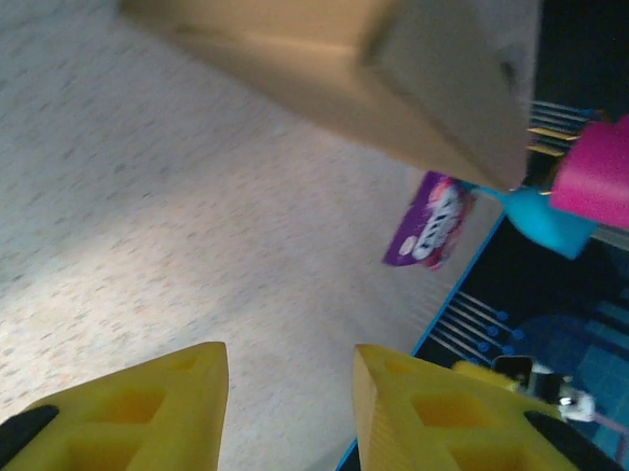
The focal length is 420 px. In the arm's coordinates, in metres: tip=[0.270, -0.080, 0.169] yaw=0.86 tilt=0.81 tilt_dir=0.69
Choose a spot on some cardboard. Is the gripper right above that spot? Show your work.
Cardboard: pixel (366, 42)
Spot straight below the gripper: (30, 146)
Gap right in the image ≈ 0.053 m
Gap up in the image ≈ 0.056 m
Image right, in the arm's axes = (cos(yaw), sin(yaw)) = (cos(0.86), sin(0.86)) = (0.652, 0.758)
Image up, in the arm's axes = (-sin(yaw), cos(yaw)) = (-0.758, 0.652)
Move = gap right · image right + gap up · image up = 0.053 · (0.652, 0.758) + 0.056 · (-0.758, 0.652) = (-0.008, 0.077) m
New position = tip + move = (0.270, -0.080) + (-0.008, 0.077) = (0.262, -0.003) m
Distance to move = √((-0.008)² + 0.077²) = 0.077 m
Lined up (within 0.02 m)? 0.077 ≥ 0.02, so no
